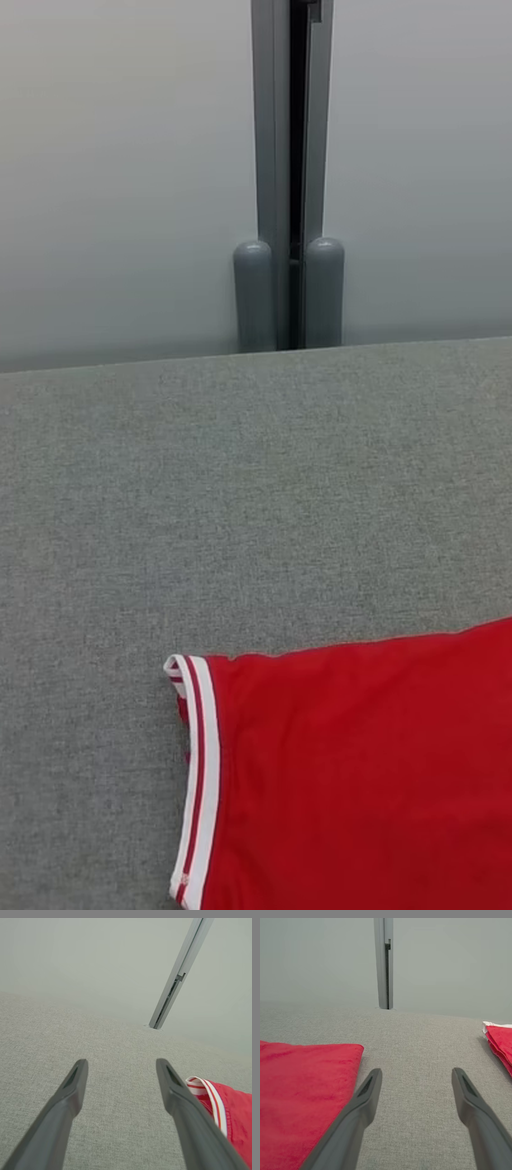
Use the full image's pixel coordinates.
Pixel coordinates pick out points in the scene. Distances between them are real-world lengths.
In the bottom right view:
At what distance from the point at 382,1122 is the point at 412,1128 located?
3.3 cm

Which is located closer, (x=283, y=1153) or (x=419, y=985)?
(x=283, y=1153)

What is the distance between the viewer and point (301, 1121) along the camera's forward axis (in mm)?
157

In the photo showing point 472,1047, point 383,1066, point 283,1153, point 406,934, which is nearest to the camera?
point 283,1153

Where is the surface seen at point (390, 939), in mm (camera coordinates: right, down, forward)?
(19, -396, 689)

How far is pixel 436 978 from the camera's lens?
71.9cm

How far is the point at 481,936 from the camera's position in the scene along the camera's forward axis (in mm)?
609

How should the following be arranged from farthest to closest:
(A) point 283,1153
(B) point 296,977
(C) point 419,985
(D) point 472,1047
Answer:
1. (B) point 296,977
2. (C) point 419,985
3. (D) point 472,1047
4. (A) point 283,1153

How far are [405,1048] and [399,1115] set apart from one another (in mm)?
129

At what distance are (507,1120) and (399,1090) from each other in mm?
132

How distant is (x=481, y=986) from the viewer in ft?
2.270

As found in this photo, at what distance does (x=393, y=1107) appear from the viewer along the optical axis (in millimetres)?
194

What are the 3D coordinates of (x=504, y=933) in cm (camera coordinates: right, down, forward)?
(42.8, -40.3, 58.5)

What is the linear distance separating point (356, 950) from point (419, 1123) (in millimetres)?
733

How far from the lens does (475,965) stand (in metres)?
0.659

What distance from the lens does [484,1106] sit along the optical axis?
70 millimetres

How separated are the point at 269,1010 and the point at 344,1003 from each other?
42.9cm

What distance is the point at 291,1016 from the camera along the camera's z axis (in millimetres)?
409

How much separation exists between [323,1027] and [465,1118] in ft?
1.071

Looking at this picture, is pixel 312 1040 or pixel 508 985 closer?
pixel 312 1040

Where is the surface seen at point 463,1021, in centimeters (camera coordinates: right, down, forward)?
(19.0, -5.6, 40.8)

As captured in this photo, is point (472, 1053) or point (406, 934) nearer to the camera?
point (472, 1053)

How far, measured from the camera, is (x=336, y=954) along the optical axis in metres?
0.755
